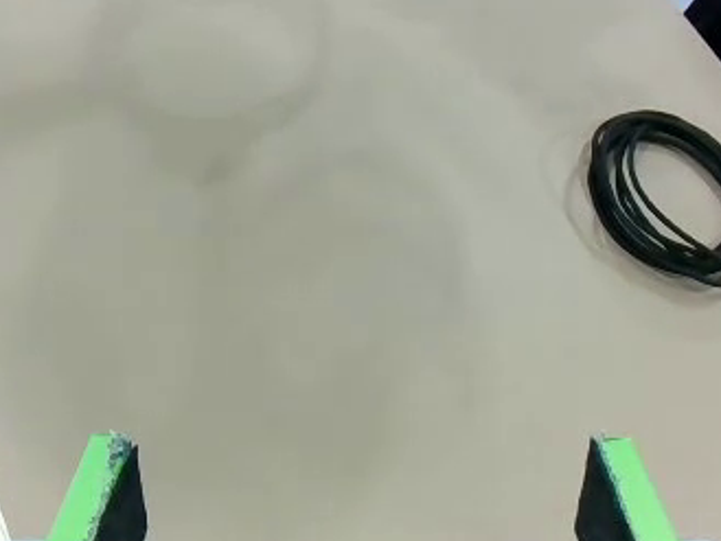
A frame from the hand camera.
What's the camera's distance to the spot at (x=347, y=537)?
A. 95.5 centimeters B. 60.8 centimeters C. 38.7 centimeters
C
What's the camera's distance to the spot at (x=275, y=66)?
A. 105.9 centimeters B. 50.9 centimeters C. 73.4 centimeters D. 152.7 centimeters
B
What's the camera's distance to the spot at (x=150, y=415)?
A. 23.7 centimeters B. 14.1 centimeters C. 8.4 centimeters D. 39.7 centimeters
D
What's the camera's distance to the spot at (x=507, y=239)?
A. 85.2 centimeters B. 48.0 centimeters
B
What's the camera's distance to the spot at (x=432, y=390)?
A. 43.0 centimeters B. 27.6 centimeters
A
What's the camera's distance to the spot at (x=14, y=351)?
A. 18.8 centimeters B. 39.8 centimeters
B
